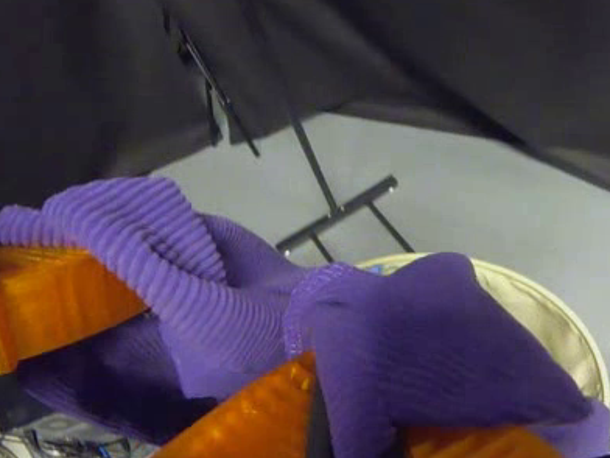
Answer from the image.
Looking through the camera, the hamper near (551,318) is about 497mm away.
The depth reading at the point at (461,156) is 1008mm.
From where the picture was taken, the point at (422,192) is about 1010mm away.
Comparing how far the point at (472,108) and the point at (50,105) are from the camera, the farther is the point at (50,105).
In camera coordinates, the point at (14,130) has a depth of 1072mm.
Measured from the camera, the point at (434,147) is 1038mm away.
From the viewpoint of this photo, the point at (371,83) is 973mm away.
